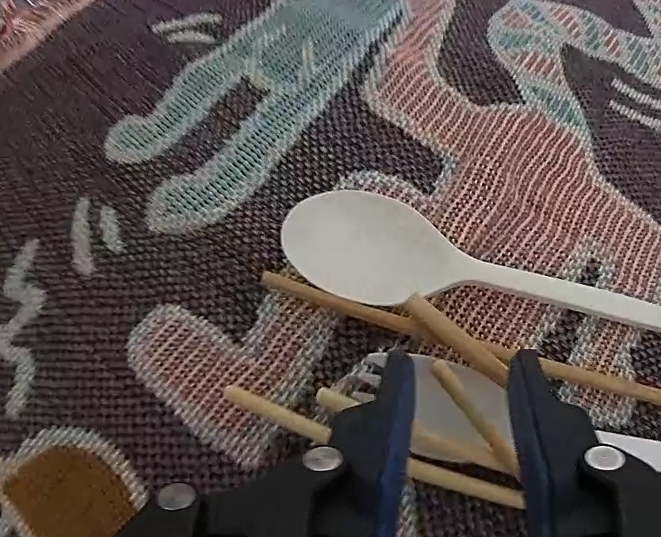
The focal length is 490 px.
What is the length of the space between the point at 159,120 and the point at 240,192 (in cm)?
5.2

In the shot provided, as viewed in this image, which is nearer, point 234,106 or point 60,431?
point 60,431

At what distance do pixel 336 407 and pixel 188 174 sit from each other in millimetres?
97

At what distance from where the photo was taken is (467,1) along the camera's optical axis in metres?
0.22

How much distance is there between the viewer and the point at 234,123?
0.18 m

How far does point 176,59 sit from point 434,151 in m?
0.12

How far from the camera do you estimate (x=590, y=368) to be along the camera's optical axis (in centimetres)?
13.7

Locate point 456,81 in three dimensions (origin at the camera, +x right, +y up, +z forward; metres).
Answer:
(0.051, 0.079, 0.191)

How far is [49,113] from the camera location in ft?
0.61

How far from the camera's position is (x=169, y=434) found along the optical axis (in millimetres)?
133

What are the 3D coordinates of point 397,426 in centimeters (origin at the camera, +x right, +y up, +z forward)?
(1.2, -3.2, 9.4)

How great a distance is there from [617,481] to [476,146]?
0.14 metres

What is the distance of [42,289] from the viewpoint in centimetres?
15.3

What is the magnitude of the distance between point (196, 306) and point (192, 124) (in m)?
0.07

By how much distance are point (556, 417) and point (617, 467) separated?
0.061ft

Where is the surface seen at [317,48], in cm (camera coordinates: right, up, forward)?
(-0.9, 9.4, 19.8)

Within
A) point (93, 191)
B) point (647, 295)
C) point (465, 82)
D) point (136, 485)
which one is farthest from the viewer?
point (465, 82)

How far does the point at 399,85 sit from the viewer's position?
0.616ft

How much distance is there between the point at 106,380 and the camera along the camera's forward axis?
0.14 metres

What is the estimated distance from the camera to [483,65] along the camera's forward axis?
195 millimetres

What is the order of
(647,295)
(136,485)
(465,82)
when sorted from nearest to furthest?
1. (136,485)
2. (647,295)
3. (465,82)

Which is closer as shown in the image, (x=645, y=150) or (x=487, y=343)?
(x=487, y=343)

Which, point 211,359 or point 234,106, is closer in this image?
point 211,359
